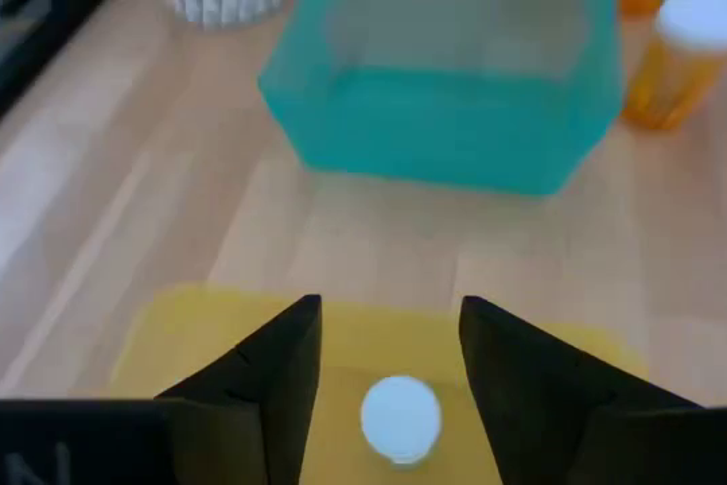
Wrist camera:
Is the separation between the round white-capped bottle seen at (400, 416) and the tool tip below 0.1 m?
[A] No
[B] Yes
[B] Yes
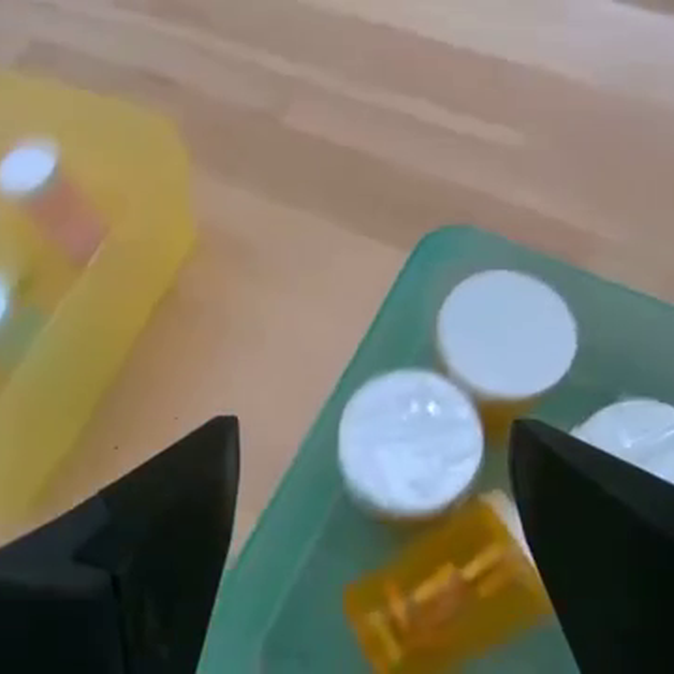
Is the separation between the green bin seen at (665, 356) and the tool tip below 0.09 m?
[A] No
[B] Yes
[A] No
